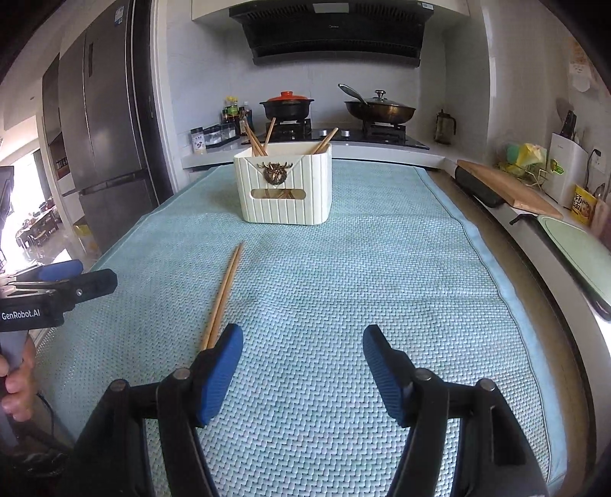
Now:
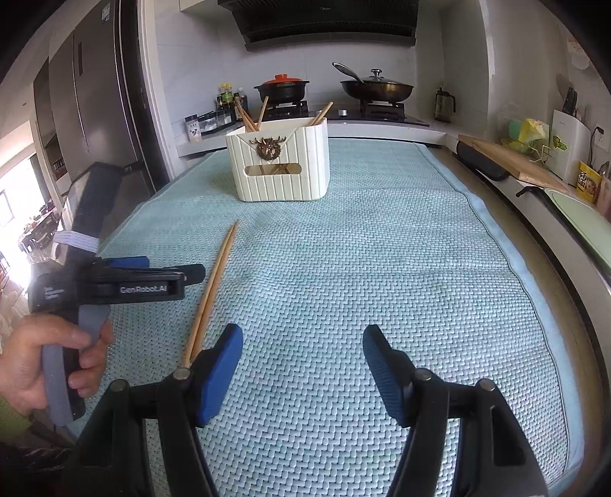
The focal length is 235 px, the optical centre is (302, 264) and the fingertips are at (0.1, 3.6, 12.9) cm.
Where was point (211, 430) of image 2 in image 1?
[220, 440]
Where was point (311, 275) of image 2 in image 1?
[312, 300]
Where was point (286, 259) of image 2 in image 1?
[289, 284]
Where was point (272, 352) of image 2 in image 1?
[276, 370]
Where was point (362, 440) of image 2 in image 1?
[356, 450]
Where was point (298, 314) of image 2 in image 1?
[300, 337]
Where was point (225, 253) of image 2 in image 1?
[231, 274]
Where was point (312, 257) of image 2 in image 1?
[314, 283]
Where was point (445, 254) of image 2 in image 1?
[437, 282]
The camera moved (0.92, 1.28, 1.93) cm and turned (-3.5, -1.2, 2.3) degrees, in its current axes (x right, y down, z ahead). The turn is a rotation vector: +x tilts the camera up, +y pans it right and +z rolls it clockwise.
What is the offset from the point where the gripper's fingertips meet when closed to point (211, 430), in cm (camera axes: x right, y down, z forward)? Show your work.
Match in image 1: (220, 440)
Lens distortion: too large to triangulate
Depth by eye ~ 13.3 cm
Right of the camera ~ -6.7 cm
Down from the camera ~ 12.4 cm
From the fingertips = (right, down, depth) - fingertips = (-6.7, 12.4, 13.3) - (0.1, 3.6, 12.9) = (-6.8, 8.8, 0.4) cm
Between the fingers? no
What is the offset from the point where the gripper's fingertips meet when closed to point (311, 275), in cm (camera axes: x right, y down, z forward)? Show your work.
Match in image 1: (312, 300)
Lens distortion: small
Without the rotation = (312, 300) rotated by (3.5, 1.2, -2.3) degrees = (318, 285)
Shift in y = 285 - 275 = 10 px
Pixels from centre = 285 - 264 = 21 px
Depth = (focal length * move down - pixels from centre * move ahead) / shift = (235 * 1.28 - 21 * 1.93) / 10 = (300.8 - 40.53) / 10 = 260.27 / 10 = 26.0 cm
Right of the camera = (x - centre x) * depth / focal length = (311 - 302) * 26.0 / 235 = 1.0 cm
Down from the camera = (y - centre y) * depth / focal length = (275 - 264) * 26.0 / 235 = 1.2 cm
From the fingertips = (right, down, depth) - fingertips = (1.0, 1.2, 26.0) - (0.1, 3.6, 12.9) = (0.9, -2.4, 13.1) cm
Between the fingers? no
